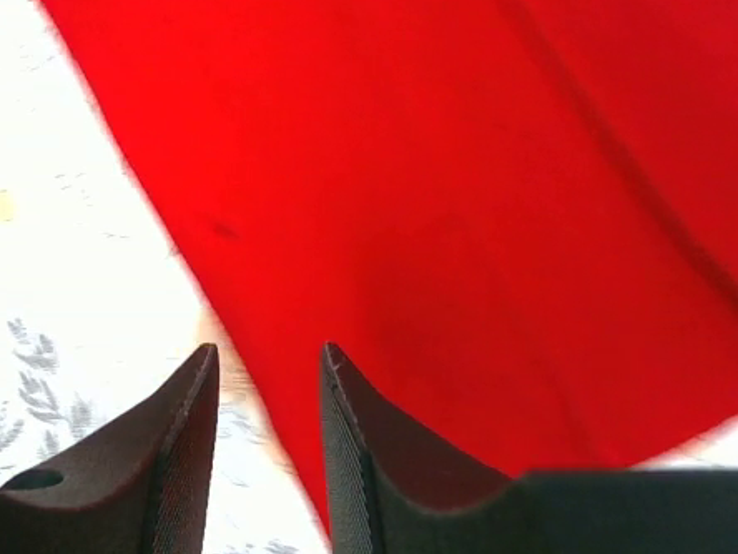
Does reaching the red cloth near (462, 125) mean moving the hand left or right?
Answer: right
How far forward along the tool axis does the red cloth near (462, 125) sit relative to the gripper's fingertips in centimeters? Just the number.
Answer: 10.6
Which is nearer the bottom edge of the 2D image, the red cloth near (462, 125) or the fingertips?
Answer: the fingertips
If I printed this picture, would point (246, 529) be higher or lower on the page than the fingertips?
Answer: lower
